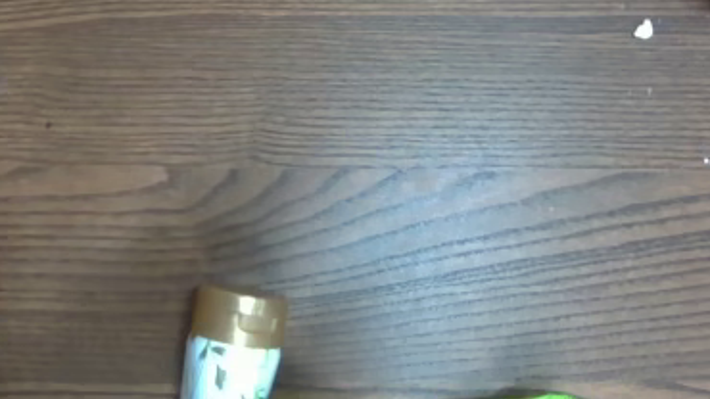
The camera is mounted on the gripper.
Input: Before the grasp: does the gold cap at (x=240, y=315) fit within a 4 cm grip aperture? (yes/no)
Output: Yes.
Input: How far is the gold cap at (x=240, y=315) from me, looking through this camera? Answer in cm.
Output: 30.3 cm.
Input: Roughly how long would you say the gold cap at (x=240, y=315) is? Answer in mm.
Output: 46 mm.
